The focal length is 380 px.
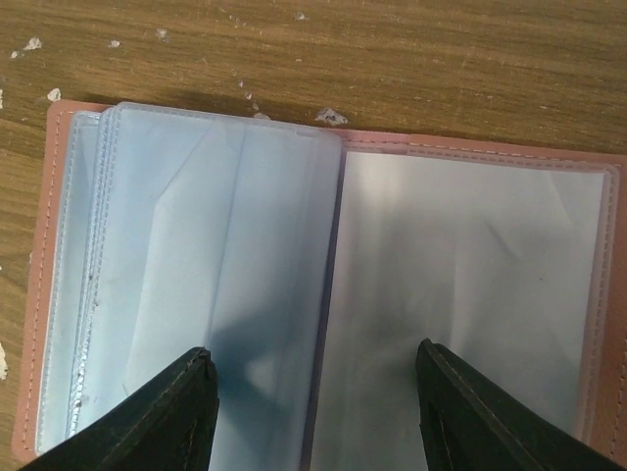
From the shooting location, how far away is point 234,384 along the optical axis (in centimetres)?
9.2

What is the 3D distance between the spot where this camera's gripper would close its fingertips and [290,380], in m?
0.007

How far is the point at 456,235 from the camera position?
0.099 m

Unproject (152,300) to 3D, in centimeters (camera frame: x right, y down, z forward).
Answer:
(-4.1, 1.6, 9.6)

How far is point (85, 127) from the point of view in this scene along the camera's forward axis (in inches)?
3.92

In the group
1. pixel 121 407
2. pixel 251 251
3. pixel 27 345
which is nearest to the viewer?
pixel 121 407

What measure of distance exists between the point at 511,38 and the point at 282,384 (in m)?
0.104

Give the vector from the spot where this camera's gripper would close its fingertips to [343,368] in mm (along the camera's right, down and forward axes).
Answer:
(7, 2, 5)

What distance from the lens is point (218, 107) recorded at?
10.9cm

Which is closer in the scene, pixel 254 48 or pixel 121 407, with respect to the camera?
pixel 121 407

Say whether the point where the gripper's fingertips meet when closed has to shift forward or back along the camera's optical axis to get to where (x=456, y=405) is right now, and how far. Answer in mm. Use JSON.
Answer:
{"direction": "back", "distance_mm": 21}

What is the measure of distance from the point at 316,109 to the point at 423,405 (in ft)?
0.268

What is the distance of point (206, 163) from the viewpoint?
9.3 cm

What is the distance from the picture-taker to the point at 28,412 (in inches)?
4.47

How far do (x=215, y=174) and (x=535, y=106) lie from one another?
82 millimetres

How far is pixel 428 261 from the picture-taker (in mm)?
99

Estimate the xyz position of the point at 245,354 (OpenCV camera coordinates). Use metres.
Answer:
(-0.017, 0.028, 0.092)

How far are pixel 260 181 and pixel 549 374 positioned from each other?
8.6 centimetres

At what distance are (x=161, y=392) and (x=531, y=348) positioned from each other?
0.087 metres

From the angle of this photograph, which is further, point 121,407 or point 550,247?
point 550,247

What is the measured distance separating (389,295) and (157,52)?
97mm

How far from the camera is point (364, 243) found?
10.2 centimetres

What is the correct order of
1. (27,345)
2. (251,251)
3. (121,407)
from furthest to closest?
1. (27,345)
2. (251,251)
3. (121,407)

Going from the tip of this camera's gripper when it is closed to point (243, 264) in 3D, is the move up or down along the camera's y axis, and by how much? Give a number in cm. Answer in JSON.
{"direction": "up", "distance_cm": 2.6}

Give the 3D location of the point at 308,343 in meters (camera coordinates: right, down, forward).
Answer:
(-0.002, 0.026, 0.094)

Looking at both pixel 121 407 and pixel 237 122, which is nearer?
pixel 121 407

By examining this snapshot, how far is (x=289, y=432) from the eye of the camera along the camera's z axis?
9.5 cm
